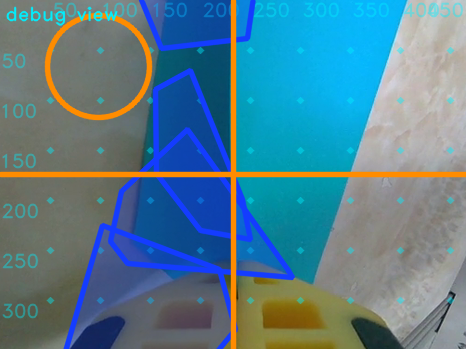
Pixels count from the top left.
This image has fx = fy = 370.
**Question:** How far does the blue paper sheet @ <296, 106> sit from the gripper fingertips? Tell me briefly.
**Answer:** Looks like 5.0 centimeters.

